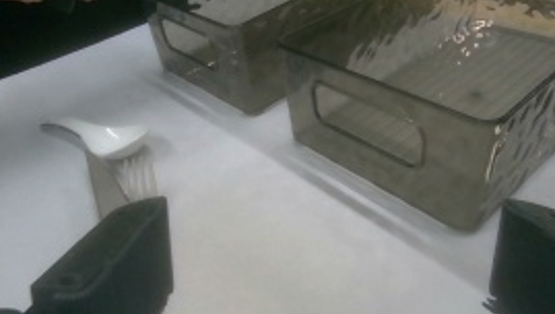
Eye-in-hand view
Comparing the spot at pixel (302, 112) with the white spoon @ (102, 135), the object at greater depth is the white spoon @ (102, 135).
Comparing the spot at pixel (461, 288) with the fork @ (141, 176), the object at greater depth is the fork @ (141, 176).
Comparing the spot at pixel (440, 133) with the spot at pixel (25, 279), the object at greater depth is the spot at pixel (25, 279).
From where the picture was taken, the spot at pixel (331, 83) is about 11 inches away.
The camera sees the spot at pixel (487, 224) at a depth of 10 inches.
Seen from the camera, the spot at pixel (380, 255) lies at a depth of 10 inches.
